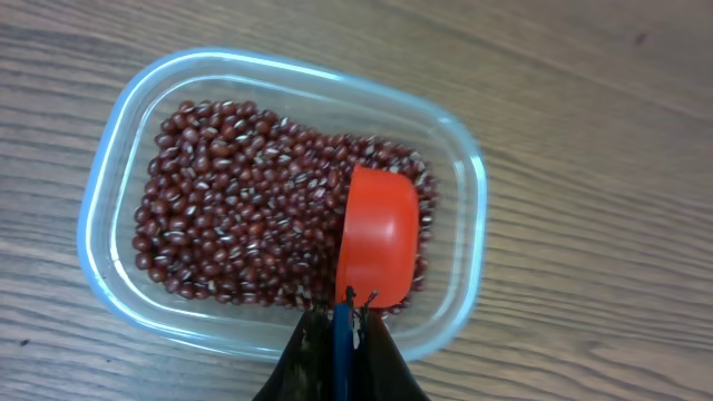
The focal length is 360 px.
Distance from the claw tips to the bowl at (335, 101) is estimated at 10.4 centimeters.
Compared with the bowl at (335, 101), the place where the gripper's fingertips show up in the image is lower.
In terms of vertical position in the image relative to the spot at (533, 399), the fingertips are further up.
